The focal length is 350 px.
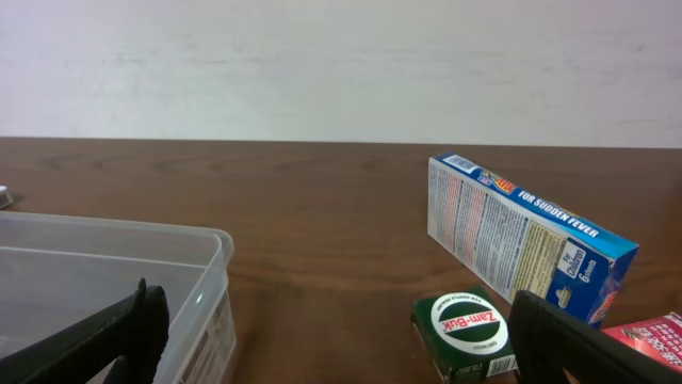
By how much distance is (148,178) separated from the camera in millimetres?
510

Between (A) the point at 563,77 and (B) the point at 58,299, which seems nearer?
(B) the point at 58,299

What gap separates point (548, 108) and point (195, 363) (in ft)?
1.957

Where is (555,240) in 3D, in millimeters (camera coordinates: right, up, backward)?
(152, -35, -240)

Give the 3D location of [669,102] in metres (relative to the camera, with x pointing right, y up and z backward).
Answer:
(0.516, 0.136, -0.534)

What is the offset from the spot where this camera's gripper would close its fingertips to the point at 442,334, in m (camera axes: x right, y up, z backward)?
(0.077, -0.070, -0.157)

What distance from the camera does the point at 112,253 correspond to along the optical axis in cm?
26.6

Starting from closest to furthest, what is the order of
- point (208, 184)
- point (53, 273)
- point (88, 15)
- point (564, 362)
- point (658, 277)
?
point (564, 362) < point (53, 273) < point (658, 277) < point (208, 184) < point (88, 15)

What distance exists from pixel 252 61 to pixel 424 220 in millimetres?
362

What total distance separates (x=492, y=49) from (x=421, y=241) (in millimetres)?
325

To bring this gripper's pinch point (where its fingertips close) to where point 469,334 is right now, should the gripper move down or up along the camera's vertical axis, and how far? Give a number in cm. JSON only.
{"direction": "down", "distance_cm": 7.0}

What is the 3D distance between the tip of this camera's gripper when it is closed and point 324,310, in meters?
0.221

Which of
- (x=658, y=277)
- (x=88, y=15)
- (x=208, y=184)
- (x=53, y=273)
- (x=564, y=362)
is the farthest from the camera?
(x=88, y=15)

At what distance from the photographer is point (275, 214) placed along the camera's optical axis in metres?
0.428

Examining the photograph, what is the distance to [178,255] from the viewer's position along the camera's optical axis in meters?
0.260

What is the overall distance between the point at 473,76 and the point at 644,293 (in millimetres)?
354

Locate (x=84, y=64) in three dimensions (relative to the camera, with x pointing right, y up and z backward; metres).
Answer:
(-0.428, 0.213, -0.578)

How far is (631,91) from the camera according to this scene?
529 millimetres

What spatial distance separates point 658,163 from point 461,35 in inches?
14.36

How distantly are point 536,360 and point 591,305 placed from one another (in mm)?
191

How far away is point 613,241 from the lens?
0.708 ft

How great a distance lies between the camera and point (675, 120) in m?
0.546

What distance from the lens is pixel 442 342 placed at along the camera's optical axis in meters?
0.246

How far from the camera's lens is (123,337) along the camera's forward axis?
7.7 cm

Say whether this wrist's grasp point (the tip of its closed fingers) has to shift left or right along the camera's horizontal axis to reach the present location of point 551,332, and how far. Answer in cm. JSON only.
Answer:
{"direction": "right", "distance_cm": 4.8}

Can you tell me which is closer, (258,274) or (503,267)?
(503,267)

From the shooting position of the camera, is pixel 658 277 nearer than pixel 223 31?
Yes
